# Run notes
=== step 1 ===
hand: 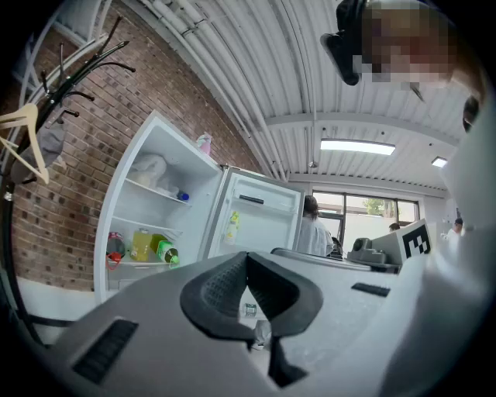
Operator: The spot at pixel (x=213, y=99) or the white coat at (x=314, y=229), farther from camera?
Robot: The spot at pixel (x=213, y=99)
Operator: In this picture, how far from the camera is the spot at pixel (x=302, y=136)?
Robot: 193.6 centimetres
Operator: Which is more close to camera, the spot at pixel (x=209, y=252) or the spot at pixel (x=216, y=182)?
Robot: The spot at pixel (x=209, y=252)
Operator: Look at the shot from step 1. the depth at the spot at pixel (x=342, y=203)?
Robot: 282.6 centimetres
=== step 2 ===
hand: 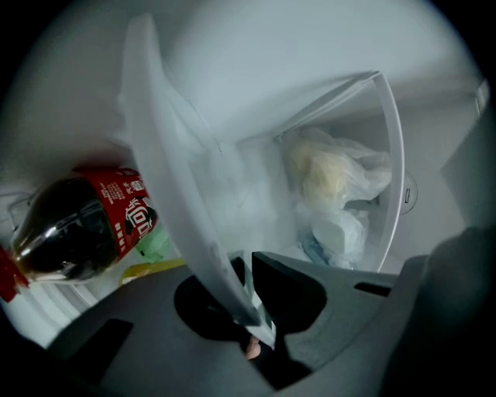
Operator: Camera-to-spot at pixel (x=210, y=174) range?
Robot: 30.4 centimetres
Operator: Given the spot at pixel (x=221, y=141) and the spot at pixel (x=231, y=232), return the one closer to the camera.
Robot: The spot at pixel (x=221, y=141)
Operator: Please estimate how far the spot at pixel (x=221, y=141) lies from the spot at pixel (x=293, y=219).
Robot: 32.6 centimetres
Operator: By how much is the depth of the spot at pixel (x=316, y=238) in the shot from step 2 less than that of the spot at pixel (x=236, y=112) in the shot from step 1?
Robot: 103.3 centimetres
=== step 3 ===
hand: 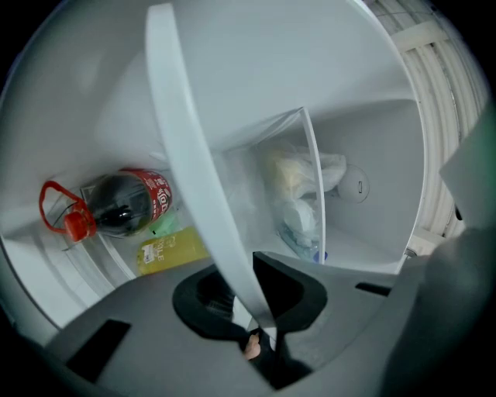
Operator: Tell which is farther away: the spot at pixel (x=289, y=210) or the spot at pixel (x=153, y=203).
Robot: The spot at pixel (x=289, y=210)
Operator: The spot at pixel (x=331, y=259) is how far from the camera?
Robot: 29.8 centimetres
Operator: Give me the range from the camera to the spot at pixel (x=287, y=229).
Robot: 41.3 centimetres
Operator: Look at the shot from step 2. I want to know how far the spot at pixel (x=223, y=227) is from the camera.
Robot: 34.3 centimetres
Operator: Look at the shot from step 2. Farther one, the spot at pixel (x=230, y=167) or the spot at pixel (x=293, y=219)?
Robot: The spot at pixel (x=293, y=219)
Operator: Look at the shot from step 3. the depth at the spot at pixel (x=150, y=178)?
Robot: 17.5 centimetres
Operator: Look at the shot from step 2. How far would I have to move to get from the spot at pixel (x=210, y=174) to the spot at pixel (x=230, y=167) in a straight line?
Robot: 5.8 centimetres
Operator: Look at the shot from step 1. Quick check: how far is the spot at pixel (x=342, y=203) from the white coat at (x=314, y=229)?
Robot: 290.7 centimetres
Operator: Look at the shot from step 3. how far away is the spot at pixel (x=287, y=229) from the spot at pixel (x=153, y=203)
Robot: 40.8 centimetres
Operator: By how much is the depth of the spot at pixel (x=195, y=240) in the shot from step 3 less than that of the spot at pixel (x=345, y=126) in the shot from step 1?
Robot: 101.4 centimetres
